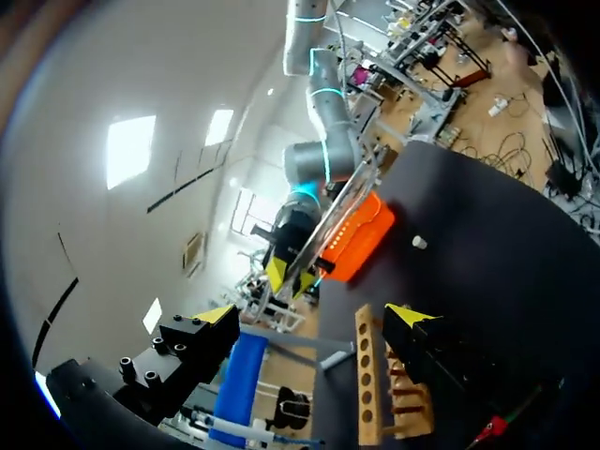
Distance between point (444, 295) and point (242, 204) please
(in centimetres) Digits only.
611.1
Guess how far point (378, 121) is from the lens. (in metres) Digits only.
1.552
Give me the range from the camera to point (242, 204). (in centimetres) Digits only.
583.4
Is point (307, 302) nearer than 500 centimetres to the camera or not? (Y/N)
Y
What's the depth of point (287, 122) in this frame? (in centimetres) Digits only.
455.2
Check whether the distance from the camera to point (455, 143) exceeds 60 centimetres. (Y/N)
Y
